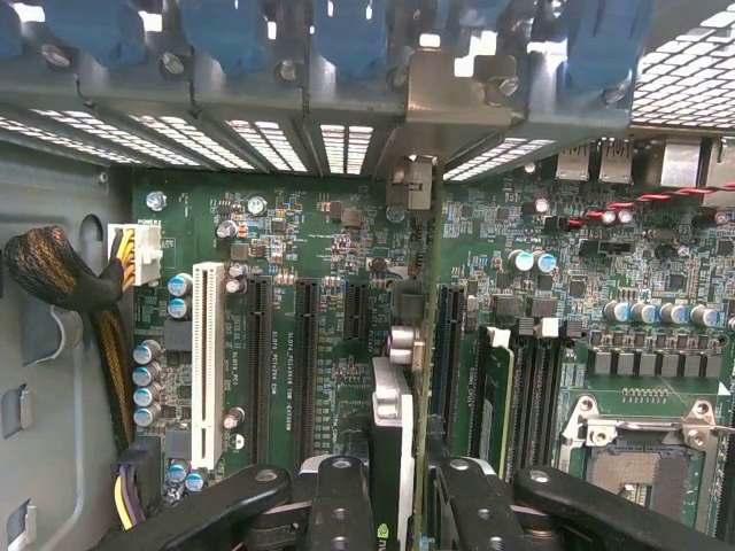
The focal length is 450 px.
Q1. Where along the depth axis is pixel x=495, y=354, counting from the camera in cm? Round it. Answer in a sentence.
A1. It's roughly 19 cm from the lens.

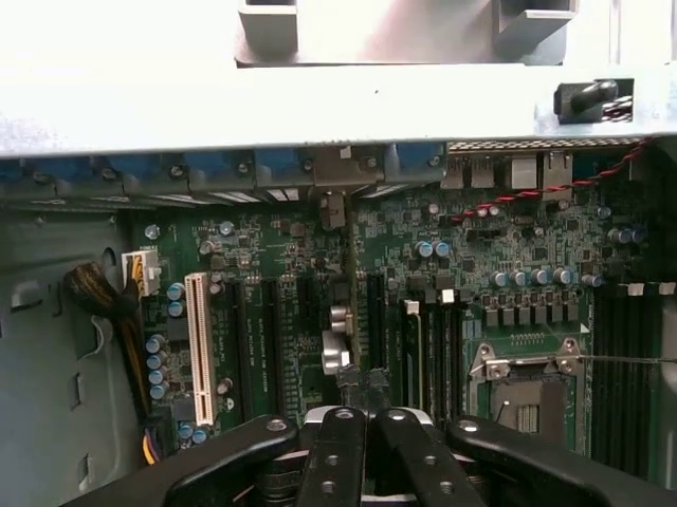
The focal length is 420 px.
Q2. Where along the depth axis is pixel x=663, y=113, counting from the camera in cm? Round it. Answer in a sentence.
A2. It's roughly 10 cm from the lens.

